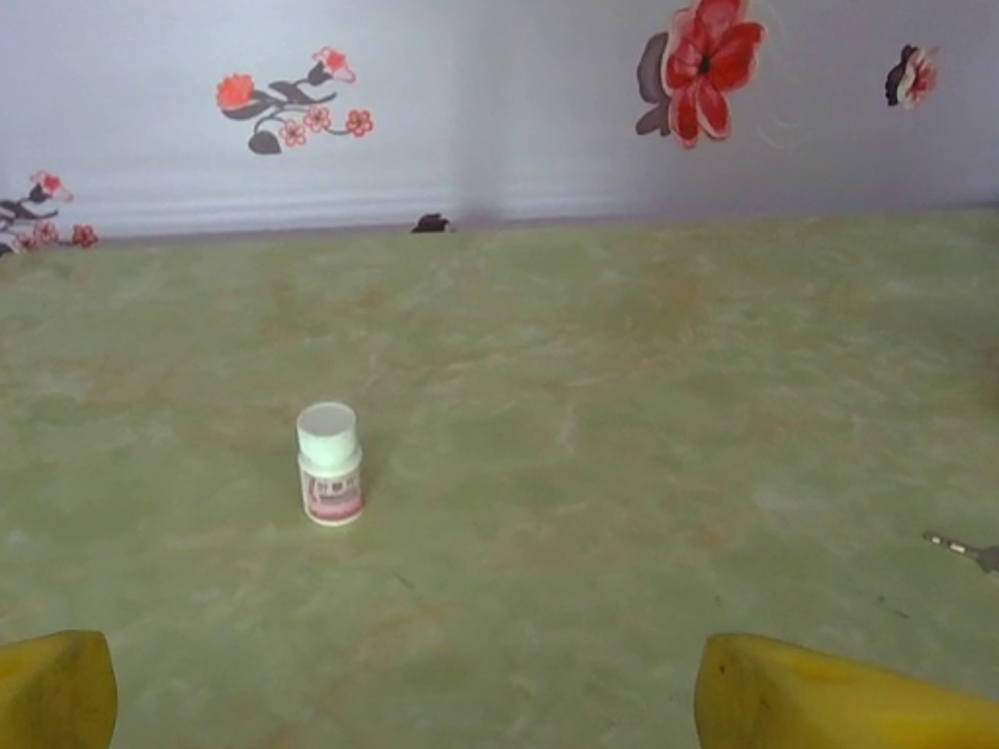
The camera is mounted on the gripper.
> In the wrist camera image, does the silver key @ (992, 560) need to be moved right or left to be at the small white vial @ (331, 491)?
left
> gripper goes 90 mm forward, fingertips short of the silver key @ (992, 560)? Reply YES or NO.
YES
